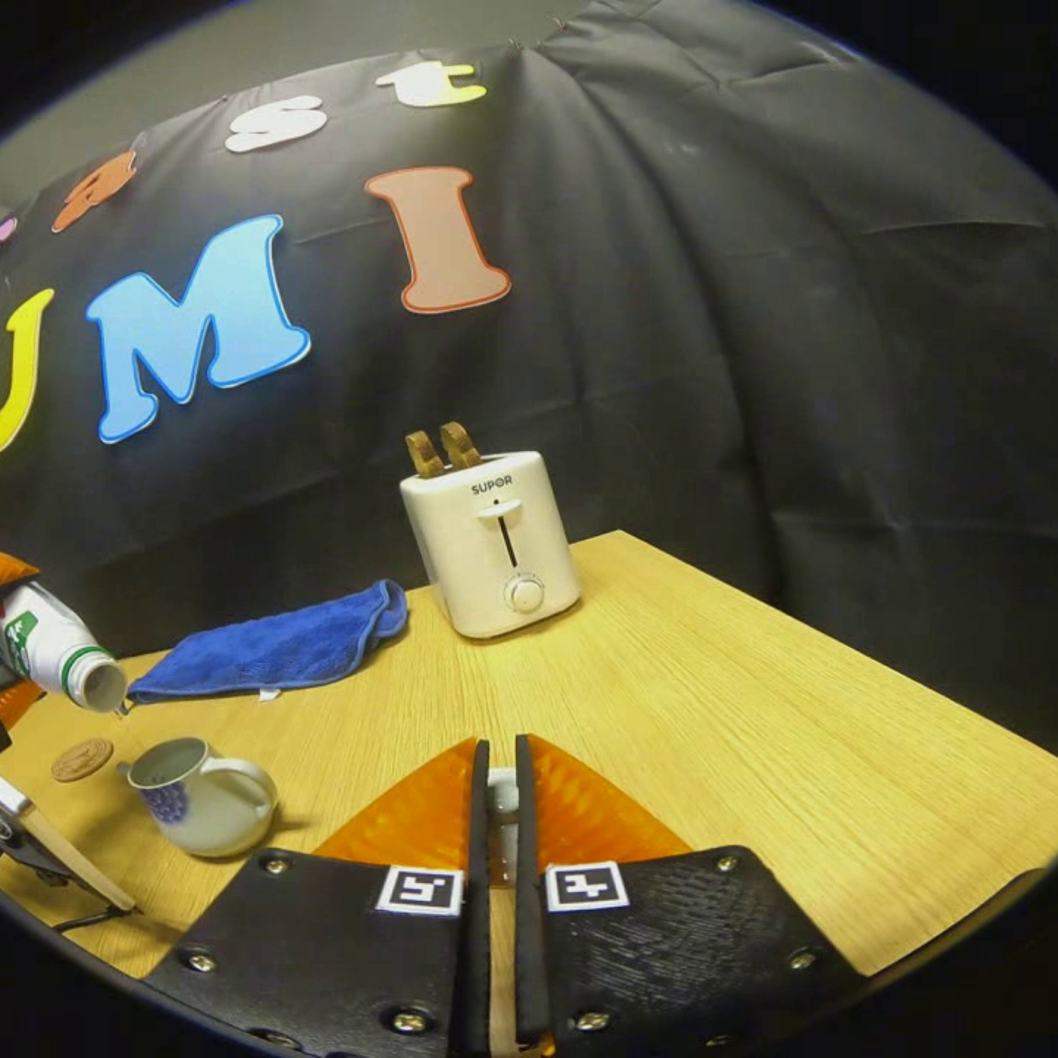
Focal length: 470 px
Q1. Is it false that the blue towel at (299, 648) sits right of the photo's centre?
A1. Yes.

Q2. Which way should the blue towel at (299, 648) slide to reach the nearer side edge of the photo, left or right?
A2. Left.

